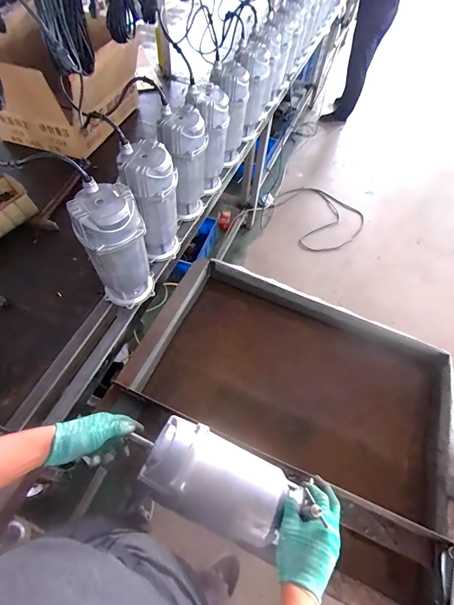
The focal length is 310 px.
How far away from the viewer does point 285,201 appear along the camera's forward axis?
2316 mm

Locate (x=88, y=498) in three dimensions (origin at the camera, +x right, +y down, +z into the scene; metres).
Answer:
(-0.506, 0.711, 1.141)

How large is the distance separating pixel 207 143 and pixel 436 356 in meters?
0.842

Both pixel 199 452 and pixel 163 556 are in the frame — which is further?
pixel 199 452

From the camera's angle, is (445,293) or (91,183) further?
(445,293)

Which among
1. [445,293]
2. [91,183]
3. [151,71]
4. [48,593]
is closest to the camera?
[48,593]

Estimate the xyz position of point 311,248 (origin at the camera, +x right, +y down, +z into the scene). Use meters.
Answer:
(0.573, -0.369, 2.104)

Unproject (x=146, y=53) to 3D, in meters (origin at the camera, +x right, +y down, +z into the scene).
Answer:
(-0.455, -1.414, 1.734)

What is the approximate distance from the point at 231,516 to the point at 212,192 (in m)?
0.922

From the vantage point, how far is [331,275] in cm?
198.1

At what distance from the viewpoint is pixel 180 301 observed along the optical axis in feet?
2.733

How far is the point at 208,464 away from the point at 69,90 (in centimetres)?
107.3

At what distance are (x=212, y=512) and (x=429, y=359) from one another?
2.154ft

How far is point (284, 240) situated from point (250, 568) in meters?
1.731

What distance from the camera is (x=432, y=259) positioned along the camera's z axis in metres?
2.253

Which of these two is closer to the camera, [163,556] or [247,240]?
[163,556]

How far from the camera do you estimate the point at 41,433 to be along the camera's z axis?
493 millimetres

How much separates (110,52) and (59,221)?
0.586 m

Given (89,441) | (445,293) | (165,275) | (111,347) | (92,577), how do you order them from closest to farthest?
(92,577)
(89,441)
(111,347)
(165,275)
(445,293)

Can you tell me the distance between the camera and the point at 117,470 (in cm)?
118.5

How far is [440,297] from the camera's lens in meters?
2.015

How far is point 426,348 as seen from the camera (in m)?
0.820

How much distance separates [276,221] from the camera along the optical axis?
2.175 metres
